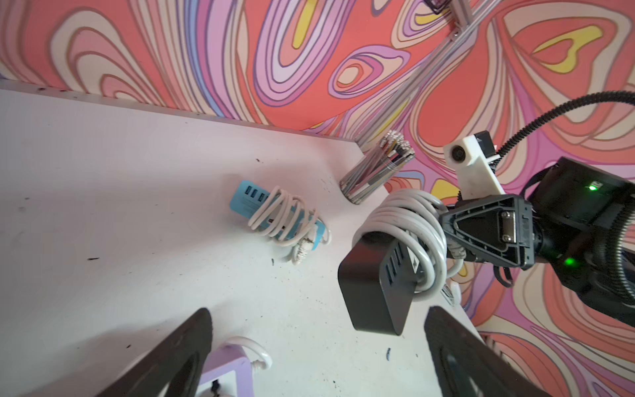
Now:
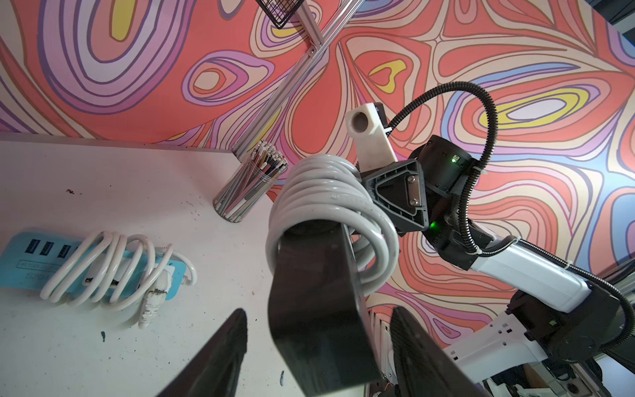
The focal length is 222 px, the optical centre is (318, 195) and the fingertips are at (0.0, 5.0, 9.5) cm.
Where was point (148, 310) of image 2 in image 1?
[301, 252]
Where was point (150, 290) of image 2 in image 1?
[304, 238]
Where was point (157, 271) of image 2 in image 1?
[309, 225]
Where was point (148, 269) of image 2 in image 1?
[303, 222]
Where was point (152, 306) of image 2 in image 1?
[304, 250]
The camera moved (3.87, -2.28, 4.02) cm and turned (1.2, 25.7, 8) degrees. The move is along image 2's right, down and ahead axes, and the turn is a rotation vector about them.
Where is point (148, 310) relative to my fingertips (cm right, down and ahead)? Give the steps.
In image 1: (301, 252)
Lens distortion: small
Without the rotation = (301, 252) rotated by (-1.2, -25.7, -8) degrees = (200, 275)
Shift in x = 200 - 148 = 52 px
Pixels from centre = 200 - 318 = -118 px
Depth = (focal length * move right - pixels from centre * move ahead) / shift = (222 * 3.87 - (-118) * 4.02) / 52 = (859.14 - (-474.36)) / 52 = 1333.5 / 52 = 25.6 cm
Right of the camera: about -19.8 cm
Down from the camera: about 12.4 cm
Offset = (right, down, depth) - fingertips = (-19.8, 12.4, 25.6) - (0.0, 5.0, 9.5) = (-19.8, 7.4, 16.1) cm
Would the fingertips close on that exact spot? no
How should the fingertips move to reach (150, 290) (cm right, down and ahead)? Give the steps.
In image 1: (304, 238)
Lens distortion: small
Without the rotation = (304, 238) rotated by (-1.2, -25.7, -8) degrees = (201, 259)
Shift in x = 201 - 150 = 51 px
Pixels from centre = 201 - 318 = -117 px
Depth = (focal length * move right - pixels from centre * move ahead) / shift = (222 * 3.87 - (-117) * 4.02) / 51 = (859.14 - (-470.34)) / 51 = 1329.48 / 51 = 26.1 cm
Right of the camera: about -19.8 cm
Down from the camera: about 10.5 cm
Offset = (right, down, depth) - fingertips = (-19.8, 10.5, 26.1) - (0.0, 5.0, 9.5) = (-19.8, 5.5, 16.6) cm
Would the fingertips close on that exact spot? no
